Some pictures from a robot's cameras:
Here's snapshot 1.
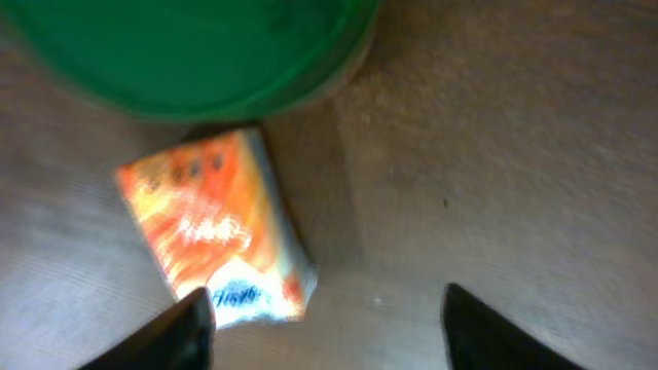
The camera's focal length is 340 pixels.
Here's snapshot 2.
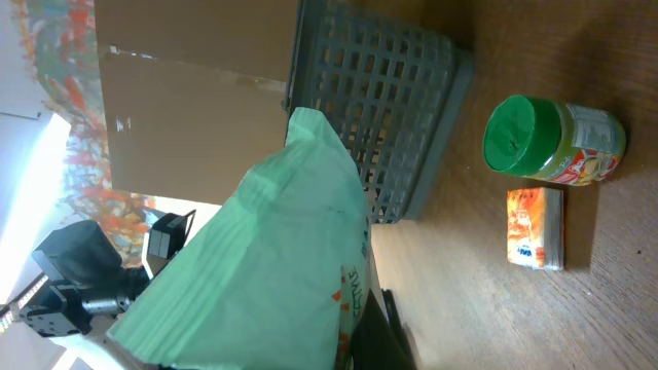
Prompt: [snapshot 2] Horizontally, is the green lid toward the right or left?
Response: right

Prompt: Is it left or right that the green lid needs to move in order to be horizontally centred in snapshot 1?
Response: right

